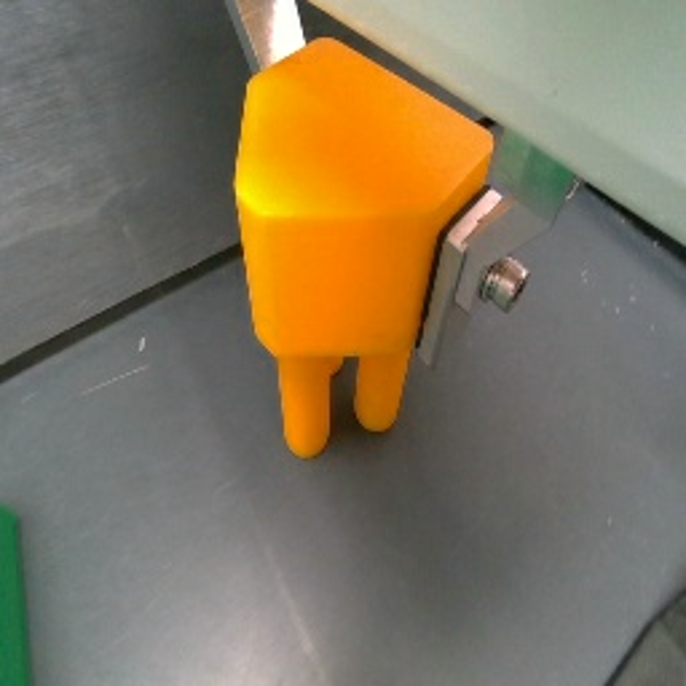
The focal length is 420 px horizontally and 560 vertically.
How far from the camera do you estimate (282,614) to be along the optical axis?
147 mm

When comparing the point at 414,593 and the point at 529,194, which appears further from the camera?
the point at 414,593

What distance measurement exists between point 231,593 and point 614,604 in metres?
0.137

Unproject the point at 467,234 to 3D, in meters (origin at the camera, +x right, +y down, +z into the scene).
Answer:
(0.032, -0.020, 0.101)

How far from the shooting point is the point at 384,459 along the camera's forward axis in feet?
0.575

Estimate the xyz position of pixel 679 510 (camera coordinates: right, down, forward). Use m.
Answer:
(0.137, 0.049, 0.165)

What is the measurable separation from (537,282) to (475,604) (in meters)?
0.135

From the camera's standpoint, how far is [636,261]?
0.235 meters

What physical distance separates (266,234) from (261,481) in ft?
0.315

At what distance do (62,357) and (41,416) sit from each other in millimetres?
25

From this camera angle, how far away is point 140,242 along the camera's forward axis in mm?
207

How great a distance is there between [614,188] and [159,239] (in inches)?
7.78

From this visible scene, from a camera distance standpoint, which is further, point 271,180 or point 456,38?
point 271,180

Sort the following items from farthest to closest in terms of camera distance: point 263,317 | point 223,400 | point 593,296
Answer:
point 593,296 > point 223,400 > point 263,317

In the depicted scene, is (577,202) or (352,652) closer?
(352,652)

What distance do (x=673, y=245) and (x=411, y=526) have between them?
20.0 centimetres

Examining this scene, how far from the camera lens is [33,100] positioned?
18.5 cm

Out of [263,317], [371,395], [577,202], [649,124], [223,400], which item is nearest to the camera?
[649,124]

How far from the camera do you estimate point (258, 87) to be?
0.118m

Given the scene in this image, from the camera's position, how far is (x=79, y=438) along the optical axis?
179mm

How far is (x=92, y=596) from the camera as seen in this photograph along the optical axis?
0.149 metres

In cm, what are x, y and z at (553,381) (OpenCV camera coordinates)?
(10.2, 1.3, 19.4)

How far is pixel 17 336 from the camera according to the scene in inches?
7.43
